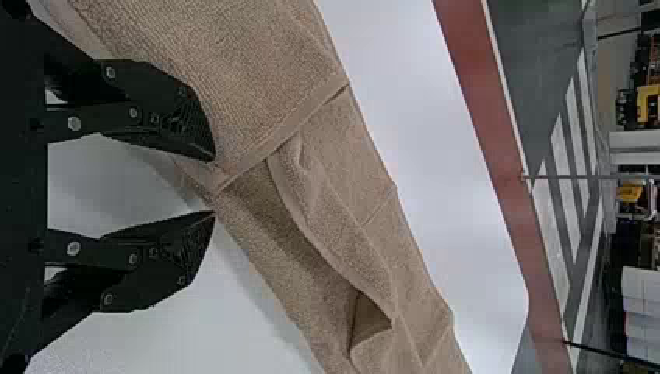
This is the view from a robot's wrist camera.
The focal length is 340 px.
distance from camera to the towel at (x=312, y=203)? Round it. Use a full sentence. The towel at (x=312, y=203) has a depth from the camera of 24 centimeters.
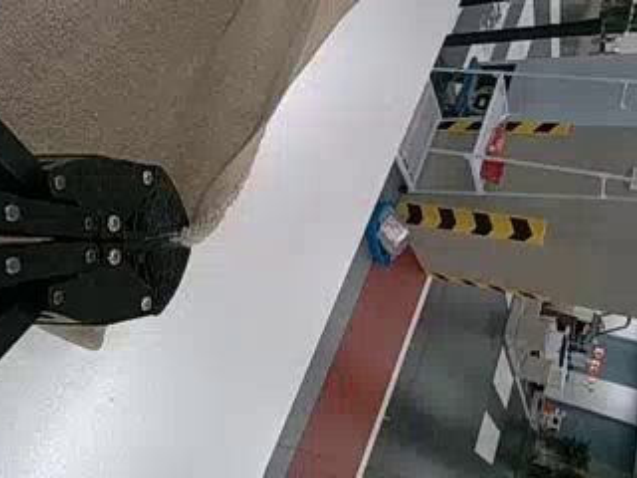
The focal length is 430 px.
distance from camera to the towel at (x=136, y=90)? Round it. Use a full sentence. The towel at (x=136, y=90) has a depth from the camera of 29 centimeters.
